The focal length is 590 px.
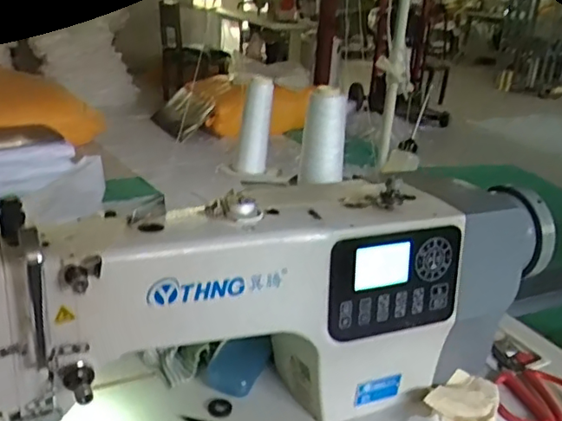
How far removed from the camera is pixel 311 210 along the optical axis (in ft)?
1.844

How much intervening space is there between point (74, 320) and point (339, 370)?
26.9 centimetres

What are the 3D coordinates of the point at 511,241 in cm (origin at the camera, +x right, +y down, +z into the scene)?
(26.8, 3.6, 68.2)

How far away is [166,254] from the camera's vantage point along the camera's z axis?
470mm

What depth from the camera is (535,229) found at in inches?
26.85

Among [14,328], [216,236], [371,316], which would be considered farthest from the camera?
[371,316]

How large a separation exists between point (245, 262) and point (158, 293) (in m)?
0.079

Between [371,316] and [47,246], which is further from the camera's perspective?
[371,316]

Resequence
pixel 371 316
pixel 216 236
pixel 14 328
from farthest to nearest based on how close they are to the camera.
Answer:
pixel 371 316
pixel 216 236
pixel 14 328

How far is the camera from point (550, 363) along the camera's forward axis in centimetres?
77.3

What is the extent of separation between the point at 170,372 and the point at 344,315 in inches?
9.33

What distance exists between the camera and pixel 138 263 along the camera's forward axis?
461 millimetres

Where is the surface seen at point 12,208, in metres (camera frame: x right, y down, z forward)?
(-0.207, -0.002, 0.452)

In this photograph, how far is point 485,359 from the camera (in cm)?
74.7

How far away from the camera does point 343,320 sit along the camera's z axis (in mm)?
560

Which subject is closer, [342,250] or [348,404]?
[342,250]

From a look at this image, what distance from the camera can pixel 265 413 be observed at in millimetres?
614

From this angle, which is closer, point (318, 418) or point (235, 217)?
point (235, 217)

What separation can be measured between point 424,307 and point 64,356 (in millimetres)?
348

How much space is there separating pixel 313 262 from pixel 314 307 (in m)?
0.047

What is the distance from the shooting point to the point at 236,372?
0.640m

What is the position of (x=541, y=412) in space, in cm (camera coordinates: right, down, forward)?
(29.1, 22.6, 65.4)

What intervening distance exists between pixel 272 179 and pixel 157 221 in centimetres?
55.2
